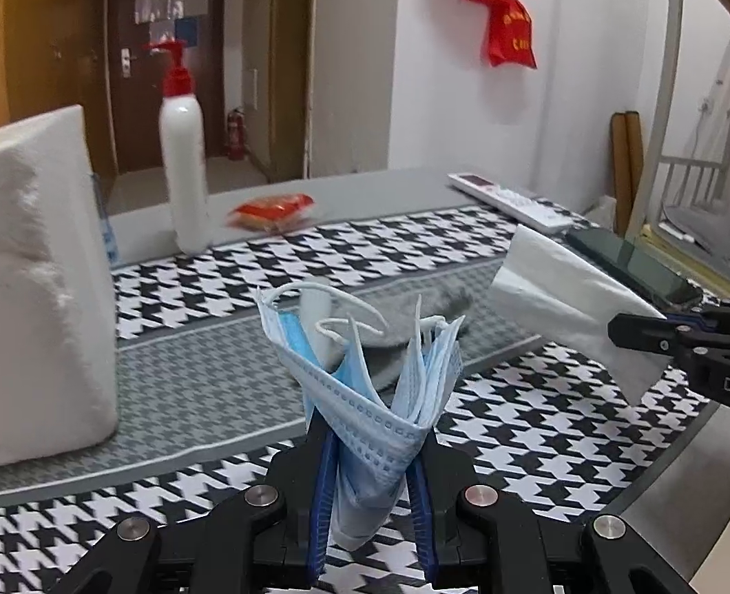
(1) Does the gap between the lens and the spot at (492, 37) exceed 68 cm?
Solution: yes
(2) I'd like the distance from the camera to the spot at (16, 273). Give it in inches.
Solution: It's about 5.1 in away.
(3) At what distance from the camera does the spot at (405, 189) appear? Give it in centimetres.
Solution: Around 55.0 cm.
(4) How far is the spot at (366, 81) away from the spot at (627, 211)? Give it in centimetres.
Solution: Roughly 158.0 cm.
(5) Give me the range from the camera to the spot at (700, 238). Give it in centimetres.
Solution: The spot at (700, 238) sits about 115.8 cm away.
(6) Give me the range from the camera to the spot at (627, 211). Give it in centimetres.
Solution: Close to 199.5 cm.
